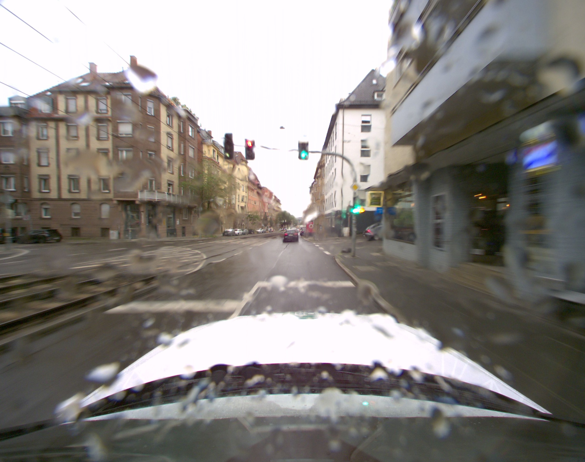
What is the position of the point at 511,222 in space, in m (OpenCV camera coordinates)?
(4.46, -0.14, 4.54)

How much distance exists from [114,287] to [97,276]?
1.59 meters

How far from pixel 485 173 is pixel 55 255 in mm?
20718

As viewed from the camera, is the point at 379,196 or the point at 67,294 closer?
the point at 67,294

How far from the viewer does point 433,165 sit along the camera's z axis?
6732 mm

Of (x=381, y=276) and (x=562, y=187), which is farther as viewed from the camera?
(x=381, y=276)

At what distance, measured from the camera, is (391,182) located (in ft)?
31.4

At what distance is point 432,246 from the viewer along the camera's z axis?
7268mm

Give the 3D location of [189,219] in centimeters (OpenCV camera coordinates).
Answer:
(-1761, -169, 3611)

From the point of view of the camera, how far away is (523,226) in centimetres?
430

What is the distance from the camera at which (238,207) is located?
212 feet

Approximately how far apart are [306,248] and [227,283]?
35.7 feet

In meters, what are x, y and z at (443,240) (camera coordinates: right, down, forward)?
(4.48, 0.32, 6.69)

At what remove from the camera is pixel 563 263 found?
339 cm

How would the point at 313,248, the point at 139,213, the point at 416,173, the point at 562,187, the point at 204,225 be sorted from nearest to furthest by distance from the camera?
1. the point at 562,187
2. the point at 416,173
3. the point at 313,248
4. the point at 139,213
5. the point at 204,225

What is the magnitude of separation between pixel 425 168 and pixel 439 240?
7.60ft

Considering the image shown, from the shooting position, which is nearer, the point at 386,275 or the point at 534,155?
the point at 534,155

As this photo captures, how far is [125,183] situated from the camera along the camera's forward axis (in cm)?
2652

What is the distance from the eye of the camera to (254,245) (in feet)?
65.1

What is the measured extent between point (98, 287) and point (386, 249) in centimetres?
1156

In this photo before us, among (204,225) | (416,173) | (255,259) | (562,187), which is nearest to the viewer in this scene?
(562,187)

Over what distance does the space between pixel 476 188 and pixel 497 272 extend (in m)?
2.45

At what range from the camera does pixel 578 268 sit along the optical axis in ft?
11.1
